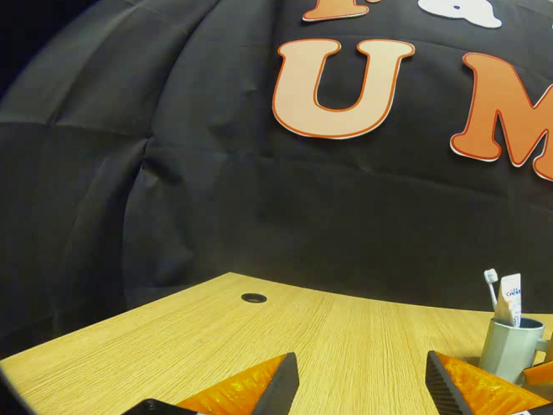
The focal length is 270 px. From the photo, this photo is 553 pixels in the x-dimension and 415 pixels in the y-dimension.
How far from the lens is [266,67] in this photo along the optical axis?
0.65m

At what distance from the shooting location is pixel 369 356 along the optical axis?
0.33 metres

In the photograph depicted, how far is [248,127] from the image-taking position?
0.66 m

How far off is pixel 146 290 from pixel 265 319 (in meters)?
0.42

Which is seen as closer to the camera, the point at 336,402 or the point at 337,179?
the point at 336,402

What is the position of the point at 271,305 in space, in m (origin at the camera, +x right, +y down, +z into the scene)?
(-0.018, 0.227, 0.528)

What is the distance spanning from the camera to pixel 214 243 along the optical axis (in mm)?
695

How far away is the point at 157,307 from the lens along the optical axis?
0.46 meters

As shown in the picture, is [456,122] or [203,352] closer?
[203,352]

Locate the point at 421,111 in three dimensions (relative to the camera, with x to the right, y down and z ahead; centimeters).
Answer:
(29.6, -25.5, 49.5)

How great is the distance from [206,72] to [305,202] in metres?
0.50

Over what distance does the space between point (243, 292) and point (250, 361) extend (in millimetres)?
279

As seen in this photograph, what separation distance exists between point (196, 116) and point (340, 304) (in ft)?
2.12

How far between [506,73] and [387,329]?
748 millimetres

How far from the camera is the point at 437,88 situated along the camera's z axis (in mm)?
477

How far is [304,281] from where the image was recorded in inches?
25.43

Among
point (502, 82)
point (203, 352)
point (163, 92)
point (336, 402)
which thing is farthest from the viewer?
point (163, 92)

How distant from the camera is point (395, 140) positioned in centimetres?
52.3

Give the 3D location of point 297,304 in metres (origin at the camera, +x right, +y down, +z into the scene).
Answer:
(0.036, 0.237, 0.547)

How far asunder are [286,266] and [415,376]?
17.05 inches

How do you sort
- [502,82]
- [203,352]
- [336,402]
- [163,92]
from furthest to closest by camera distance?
[163,92] > [502,82] > [203,352] > [336,402]

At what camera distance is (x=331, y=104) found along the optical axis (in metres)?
0.57
